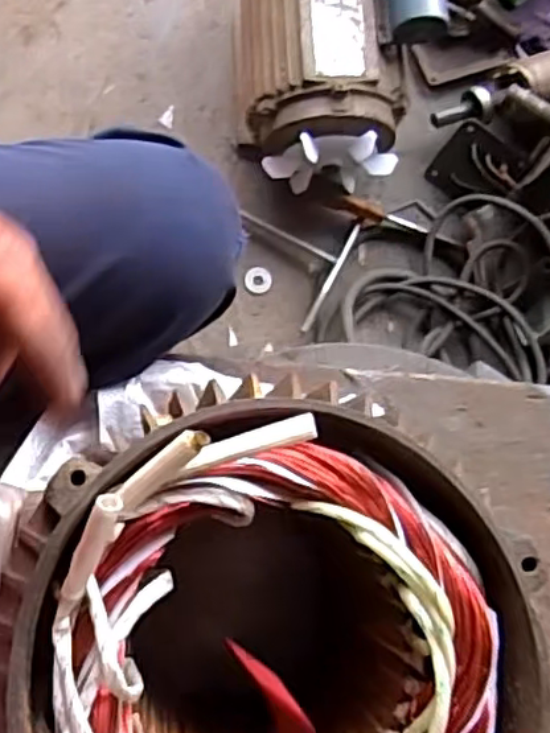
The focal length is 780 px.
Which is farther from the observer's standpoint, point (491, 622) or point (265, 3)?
point (265, 3)

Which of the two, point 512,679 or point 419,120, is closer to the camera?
point 512,679

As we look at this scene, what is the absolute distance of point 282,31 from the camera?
739 millimetres

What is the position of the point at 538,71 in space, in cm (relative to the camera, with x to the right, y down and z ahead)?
(29.5, -33.1, 85.7)

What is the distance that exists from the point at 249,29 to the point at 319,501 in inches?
25.86

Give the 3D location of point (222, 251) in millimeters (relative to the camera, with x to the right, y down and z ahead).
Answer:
(-27, -60, 399)

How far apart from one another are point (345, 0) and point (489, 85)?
23.2 centimetres

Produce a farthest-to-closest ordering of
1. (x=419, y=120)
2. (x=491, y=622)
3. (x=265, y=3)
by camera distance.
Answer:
(x=419, y=120) > (x=265, y=3) > (x=491, y=622)

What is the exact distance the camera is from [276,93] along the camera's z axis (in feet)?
2.432

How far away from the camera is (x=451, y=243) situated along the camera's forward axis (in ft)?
2.874

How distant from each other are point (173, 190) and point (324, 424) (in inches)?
6.91

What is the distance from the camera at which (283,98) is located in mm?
739

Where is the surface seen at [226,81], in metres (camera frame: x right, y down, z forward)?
(-0.056, -0.334, 0.873)

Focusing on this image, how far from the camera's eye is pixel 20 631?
0.250 metres

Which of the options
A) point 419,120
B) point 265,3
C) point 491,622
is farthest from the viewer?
point 419,120

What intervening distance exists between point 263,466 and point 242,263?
1.976ft

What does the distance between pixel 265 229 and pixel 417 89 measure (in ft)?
0.876

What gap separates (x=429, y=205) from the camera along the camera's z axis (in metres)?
0.901

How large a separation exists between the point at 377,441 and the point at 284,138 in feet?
1.793

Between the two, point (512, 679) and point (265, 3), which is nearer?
point (512, 679)

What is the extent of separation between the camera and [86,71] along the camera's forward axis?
0.881 meters

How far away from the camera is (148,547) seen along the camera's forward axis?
0.259 m

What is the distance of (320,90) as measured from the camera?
2.366ft
